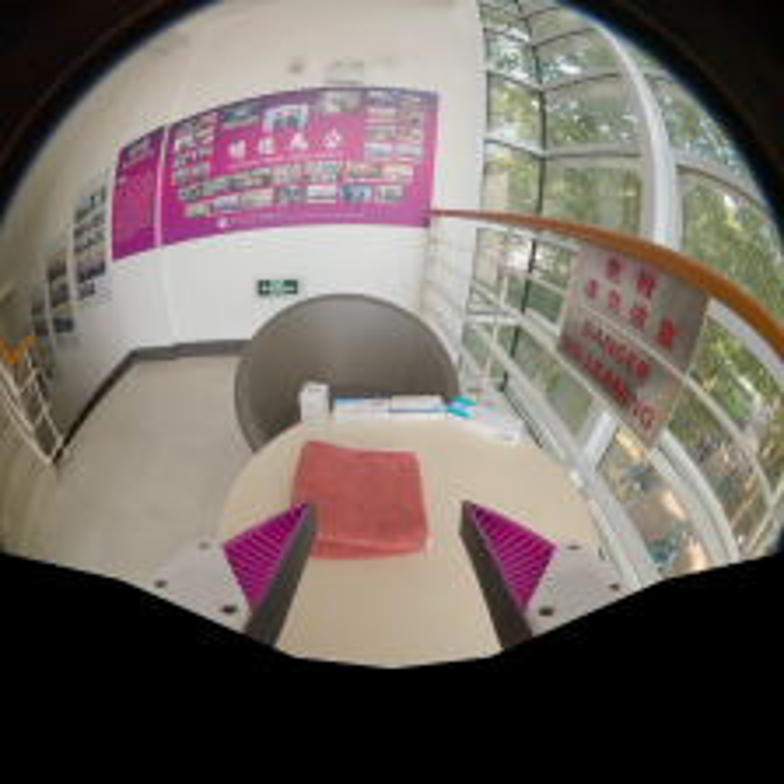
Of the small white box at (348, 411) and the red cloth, the red cloth is taller.
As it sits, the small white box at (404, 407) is 0.025 m tall.
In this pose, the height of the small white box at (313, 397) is 0.076 m.
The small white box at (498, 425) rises 0.026 m from the tabletop.
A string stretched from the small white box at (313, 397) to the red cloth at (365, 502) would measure 0.229 m.
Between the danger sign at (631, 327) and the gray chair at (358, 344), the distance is 0.967 m.
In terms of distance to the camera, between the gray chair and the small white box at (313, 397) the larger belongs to the gray chair.
